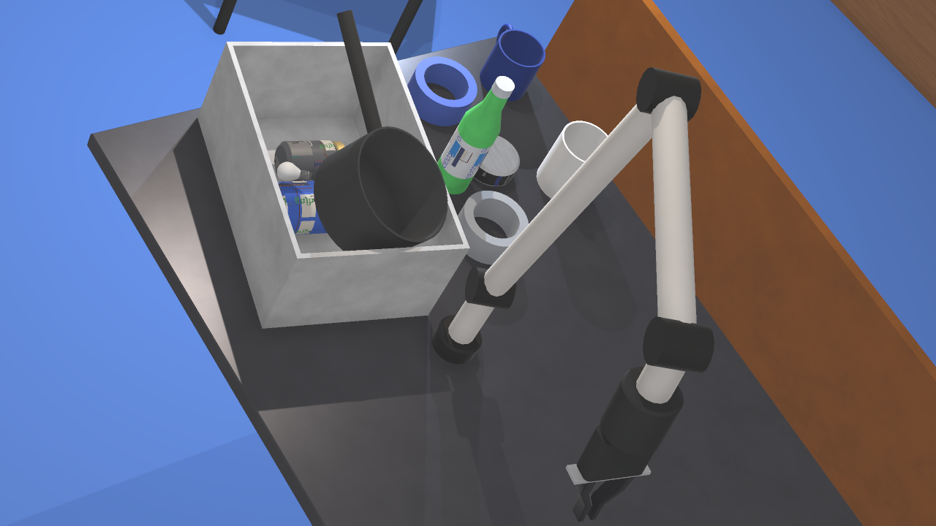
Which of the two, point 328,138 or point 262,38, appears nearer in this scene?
point 328,138

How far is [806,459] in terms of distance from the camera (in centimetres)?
265.1

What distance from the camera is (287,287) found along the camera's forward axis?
2351 millimetres

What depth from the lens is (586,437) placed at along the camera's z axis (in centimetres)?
252.0

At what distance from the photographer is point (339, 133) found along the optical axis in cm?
268.9

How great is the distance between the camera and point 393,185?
2.517 metres

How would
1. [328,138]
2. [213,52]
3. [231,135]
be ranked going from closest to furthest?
[231,135], [328,138], [213,52]

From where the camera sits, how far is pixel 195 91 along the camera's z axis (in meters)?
3.814

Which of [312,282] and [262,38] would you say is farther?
[262,38]

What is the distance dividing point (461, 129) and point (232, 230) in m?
0.381

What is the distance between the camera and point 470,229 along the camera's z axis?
2612mm

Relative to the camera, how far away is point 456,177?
2.672 metres

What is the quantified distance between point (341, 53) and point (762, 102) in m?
2.159

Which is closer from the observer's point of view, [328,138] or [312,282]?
[312,282]

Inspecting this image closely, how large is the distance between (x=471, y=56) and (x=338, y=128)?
1.065 ft

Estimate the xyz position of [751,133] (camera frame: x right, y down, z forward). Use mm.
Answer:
(457, -209, 2802)

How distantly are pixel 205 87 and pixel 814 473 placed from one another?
177.4 cm

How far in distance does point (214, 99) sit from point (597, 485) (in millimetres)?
787

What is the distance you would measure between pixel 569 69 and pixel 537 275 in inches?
22.03

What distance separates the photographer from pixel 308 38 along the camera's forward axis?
4040 mm

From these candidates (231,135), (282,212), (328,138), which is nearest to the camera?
(282,212)

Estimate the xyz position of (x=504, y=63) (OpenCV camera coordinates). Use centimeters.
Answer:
(6.0, -32.3, 281.7)

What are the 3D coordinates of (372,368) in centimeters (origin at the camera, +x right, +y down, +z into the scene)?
(-13.5, 14.9, 245.1)
